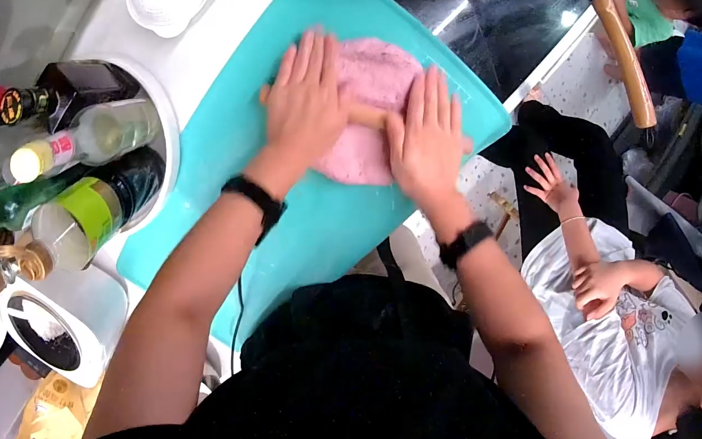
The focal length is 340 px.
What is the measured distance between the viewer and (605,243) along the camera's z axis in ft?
2.33

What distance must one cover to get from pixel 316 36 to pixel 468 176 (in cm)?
112.3

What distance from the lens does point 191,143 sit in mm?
428

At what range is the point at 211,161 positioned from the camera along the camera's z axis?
439 millimetres

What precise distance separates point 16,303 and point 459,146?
75.9cm

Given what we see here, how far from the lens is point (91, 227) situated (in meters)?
0.25

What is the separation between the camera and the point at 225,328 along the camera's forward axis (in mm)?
559

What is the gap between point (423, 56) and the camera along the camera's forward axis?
388 mm

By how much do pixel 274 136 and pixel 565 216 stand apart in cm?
68.1

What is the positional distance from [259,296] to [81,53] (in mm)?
502

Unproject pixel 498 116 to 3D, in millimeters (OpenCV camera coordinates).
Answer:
(214, -147, 440)

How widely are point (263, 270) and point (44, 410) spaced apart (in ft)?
1.71

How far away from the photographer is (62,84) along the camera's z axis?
231 millimetres

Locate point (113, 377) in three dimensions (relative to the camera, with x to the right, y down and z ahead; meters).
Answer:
(-0.186, 0.126, 0.201)

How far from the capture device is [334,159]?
1.434 ft

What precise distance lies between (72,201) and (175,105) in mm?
219

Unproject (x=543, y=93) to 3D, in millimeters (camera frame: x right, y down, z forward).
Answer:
(840, -538, 1224)

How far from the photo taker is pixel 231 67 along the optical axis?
39.1 centimetres
